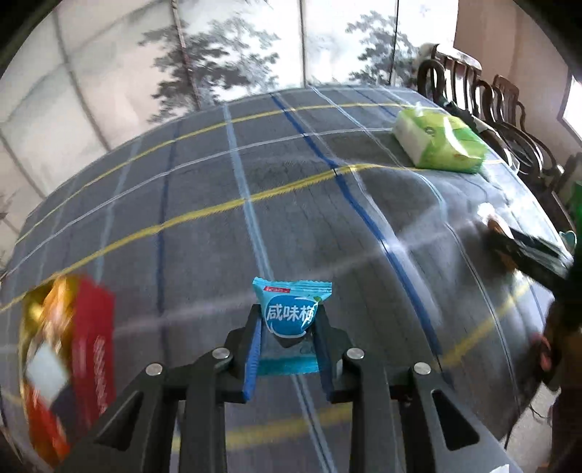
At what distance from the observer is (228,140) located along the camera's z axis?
309 millimetres

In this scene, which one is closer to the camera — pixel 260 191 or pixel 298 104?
pixel 260 191

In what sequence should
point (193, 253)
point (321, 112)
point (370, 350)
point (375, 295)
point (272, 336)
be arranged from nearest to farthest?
point (272, 336), point (370, 350), point (375, 295), point (193, 253), point (321, 112)

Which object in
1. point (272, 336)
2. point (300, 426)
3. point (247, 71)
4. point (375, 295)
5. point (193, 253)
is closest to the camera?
point (272, 336)

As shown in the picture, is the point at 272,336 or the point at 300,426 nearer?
the point at 272,336

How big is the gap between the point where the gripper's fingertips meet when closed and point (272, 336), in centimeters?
3.0

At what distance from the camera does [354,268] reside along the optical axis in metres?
0.184

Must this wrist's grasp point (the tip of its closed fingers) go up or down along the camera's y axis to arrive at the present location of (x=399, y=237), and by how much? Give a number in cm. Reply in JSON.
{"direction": "up", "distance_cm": 4.8}

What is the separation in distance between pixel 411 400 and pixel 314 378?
0.333ft

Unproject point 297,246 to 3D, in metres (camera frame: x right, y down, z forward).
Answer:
(0.009, -0.004, 0.201)

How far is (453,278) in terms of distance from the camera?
16.8 cm

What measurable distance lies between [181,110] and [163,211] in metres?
0.775

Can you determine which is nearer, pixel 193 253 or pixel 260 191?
pixel 193 253

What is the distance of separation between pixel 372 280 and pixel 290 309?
0.339ft

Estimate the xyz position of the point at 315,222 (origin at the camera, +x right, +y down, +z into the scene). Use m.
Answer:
(0.027, -0.027, 0.212)

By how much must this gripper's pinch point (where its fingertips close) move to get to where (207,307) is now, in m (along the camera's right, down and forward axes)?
(-0.067, 0.013, 0.044)

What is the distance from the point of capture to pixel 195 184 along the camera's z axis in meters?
0.259

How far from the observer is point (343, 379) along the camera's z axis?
0.215ft

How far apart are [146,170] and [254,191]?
0.214m

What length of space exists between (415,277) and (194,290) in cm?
19.5

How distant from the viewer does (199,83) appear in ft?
2.129

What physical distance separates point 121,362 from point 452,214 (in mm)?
378

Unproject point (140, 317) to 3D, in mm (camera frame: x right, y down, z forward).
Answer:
(-139, 62, 171)

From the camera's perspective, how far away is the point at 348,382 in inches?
2.53

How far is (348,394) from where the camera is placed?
61 millimetres

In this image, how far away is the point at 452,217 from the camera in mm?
201

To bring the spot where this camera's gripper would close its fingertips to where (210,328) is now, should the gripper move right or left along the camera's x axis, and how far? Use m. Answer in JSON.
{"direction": "left", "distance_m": 0.061}
